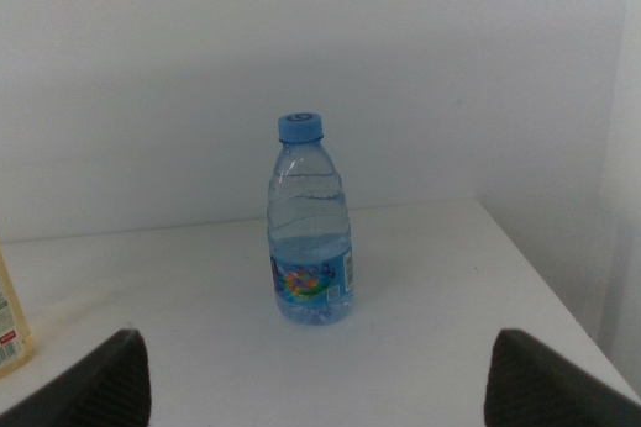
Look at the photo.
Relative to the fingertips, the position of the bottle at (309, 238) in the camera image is higher.
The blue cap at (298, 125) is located 288 mm from the end effector's fingertips.
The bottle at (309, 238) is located 297 mm from the end effector's fingertips.
